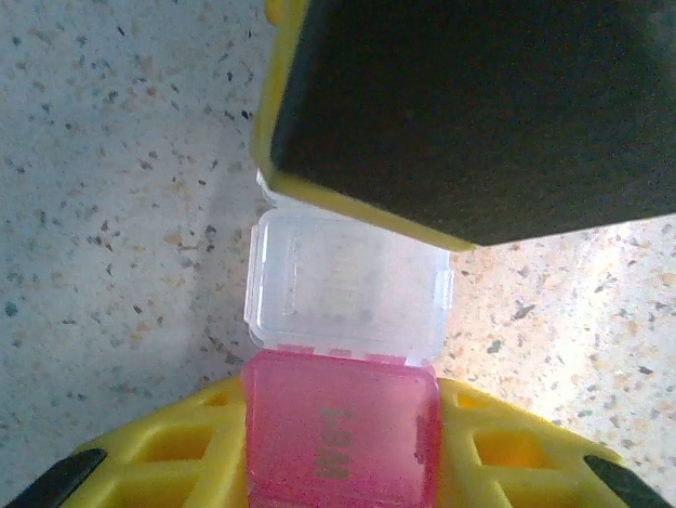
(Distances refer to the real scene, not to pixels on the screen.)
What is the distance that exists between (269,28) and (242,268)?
6.2 centimetres

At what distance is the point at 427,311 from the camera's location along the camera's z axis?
0.277ft

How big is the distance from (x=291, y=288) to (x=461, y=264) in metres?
0.05

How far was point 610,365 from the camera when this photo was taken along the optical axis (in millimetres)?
113

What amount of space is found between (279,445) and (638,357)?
98 mm

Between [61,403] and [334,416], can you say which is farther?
[61,403]

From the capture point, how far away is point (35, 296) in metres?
0.10

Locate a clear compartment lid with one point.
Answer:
(346,282)

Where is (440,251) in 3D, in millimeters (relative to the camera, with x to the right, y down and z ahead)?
(21, 0, 85)

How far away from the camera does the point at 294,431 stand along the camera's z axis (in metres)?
0.08

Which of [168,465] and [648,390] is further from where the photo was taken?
[648,390]

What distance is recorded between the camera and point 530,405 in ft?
0.37

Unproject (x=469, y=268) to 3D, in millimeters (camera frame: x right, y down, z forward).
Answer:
(35, 4, 111)

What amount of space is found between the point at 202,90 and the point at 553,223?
9.0cm

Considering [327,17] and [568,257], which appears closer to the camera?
[327,17]

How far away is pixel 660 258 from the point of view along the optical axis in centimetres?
11.3

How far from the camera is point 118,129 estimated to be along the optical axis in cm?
10.6

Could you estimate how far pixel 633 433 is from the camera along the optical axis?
11.3 centimetres
